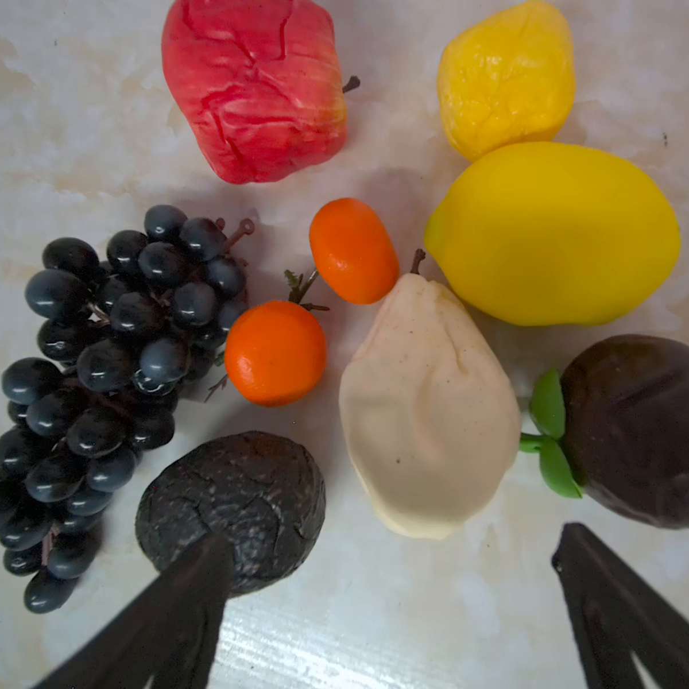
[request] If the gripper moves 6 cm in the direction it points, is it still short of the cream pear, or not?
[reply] No
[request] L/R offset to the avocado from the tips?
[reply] 5.3 cm left
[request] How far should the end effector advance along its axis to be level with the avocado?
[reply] Roughly 2.9 cm
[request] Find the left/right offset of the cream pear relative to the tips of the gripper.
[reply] 0.9 cm right
